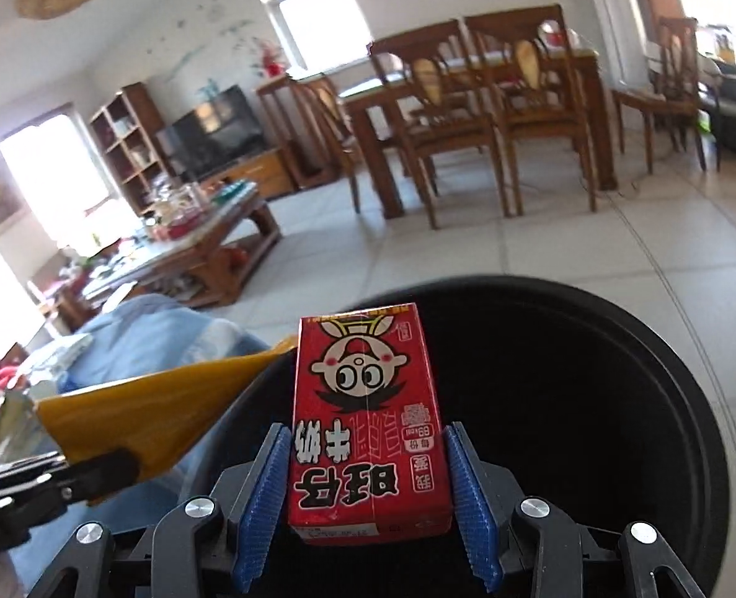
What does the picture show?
A gripper holds a red carton with a cartoon face over a round black container, with a living and dining area behind it.
If you stretched a string from pixel [316, 414] straight to the wooden dining table located at [599, 115], how long would it be? Tell me briefly.
Estimated: 2.12 m.
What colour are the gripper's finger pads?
Blue
How far apart, point to point, are pixel [678, 206] and pixel [306, 164]? Tell me briefly.
About 2.95 m, straight-line.
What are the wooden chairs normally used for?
They are used for sitting on.
Any idea how far the crowded coffee table located at [186, 245] is from the pale tiled floor located at [577, 252]? Answer in a sentence.
I get 1.85 m.
Does the camera see pixel [306, 164] at a greater distance than the pale tiled floor located at [577, 252]?
Yep.
